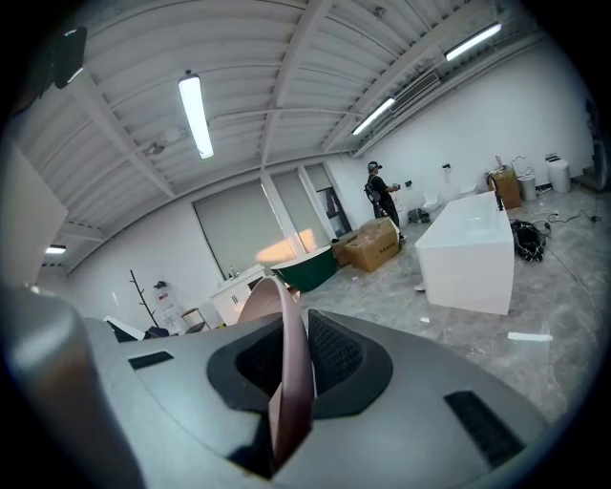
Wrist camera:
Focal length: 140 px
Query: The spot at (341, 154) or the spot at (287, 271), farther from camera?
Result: The spot at (341, 154)
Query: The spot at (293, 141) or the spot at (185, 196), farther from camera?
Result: The spot at (293, 141)
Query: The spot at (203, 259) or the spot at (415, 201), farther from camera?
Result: The spot at (415, 201)
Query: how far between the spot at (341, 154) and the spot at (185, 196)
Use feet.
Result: About 14.4 feet
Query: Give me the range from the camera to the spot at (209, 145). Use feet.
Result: About 4.8 feet
